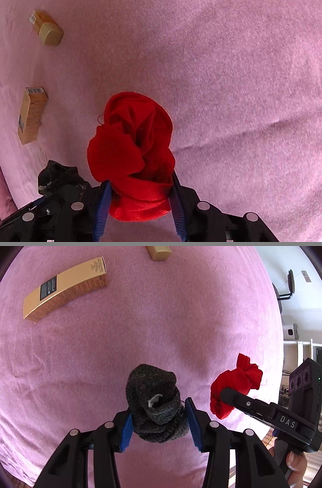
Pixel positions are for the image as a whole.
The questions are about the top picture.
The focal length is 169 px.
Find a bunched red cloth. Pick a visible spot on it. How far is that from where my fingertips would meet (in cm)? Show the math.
Where the fingertips would meet: at (140, 178), depth ≈ 12.9 cm
Bunched red cloth: at (132, 145), depth ≈ 9.7 cm
Forward = object depth − fingertip depth = 9.7 − 12.9 = -3.2 cm
Right of the fingertips ≈ -0.5 cm
Down from the fingertips ≈ -2.9 cm
Distance = √(forward² + right² + down²) = √((-3.2)² + (-0.5)² + (-2.9)²) = 4.3 cm
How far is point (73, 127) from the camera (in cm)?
22.8
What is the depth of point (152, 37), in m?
0.143
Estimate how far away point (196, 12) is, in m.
0.115
